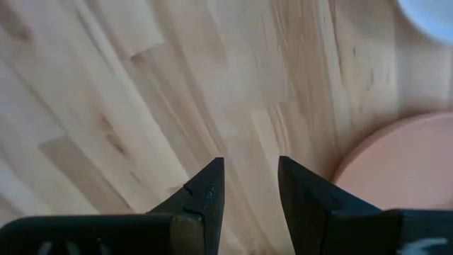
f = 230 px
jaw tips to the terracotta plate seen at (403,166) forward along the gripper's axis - 12.4 centimetres
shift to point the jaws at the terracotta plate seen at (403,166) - right: 17.9 centimetres, down: 7.2 centimetres
